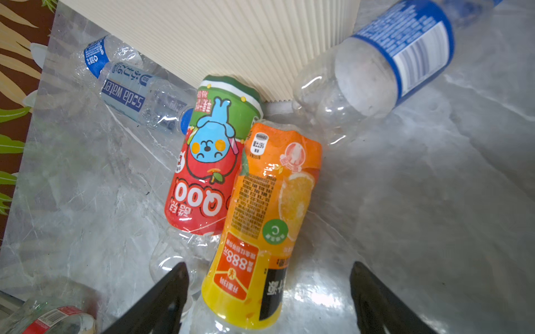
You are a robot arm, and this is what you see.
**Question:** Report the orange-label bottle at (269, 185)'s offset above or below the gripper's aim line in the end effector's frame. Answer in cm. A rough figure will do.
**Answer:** 2 up

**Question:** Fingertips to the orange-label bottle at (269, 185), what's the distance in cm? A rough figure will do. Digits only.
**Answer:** 5

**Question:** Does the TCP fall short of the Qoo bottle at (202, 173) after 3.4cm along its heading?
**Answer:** Yes.

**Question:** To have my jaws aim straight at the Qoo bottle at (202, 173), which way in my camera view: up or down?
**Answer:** up

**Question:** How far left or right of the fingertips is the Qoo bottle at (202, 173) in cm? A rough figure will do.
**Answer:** 5 to the left

